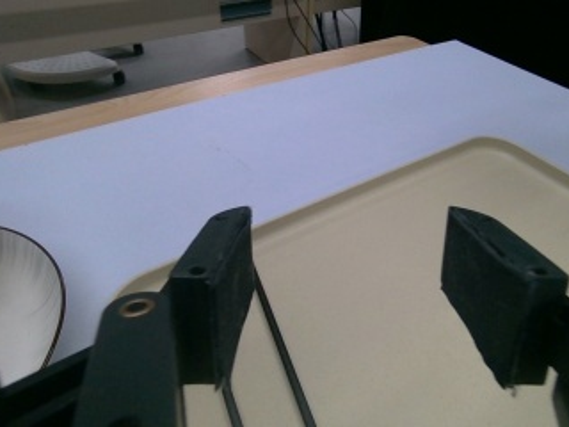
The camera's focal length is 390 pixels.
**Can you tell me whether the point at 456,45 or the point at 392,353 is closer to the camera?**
point at 392,353

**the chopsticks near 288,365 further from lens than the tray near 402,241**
no

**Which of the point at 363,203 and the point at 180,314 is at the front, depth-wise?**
point at 180,314

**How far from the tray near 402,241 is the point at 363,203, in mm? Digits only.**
46

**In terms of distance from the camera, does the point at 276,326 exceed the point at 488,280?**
yes

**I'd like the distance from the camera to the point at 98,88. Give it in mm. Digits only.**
1654

